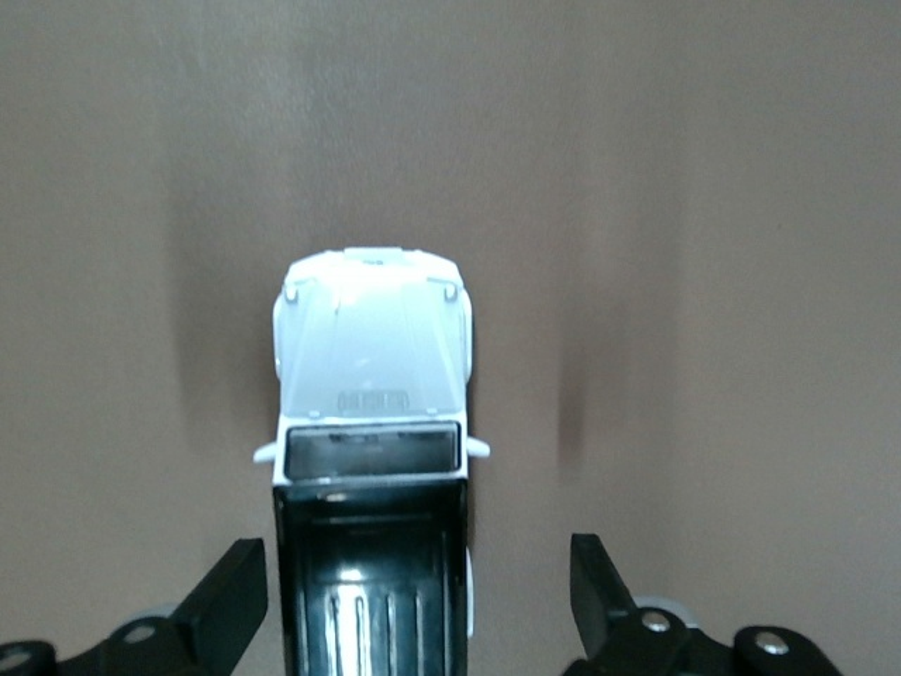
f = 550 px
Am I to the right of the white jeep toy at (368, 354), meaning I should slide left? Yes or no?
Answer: yes
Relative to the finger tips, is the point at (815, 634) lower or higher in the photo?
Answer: lower
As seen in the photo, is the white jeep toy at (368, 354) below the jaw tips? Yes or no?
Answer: no
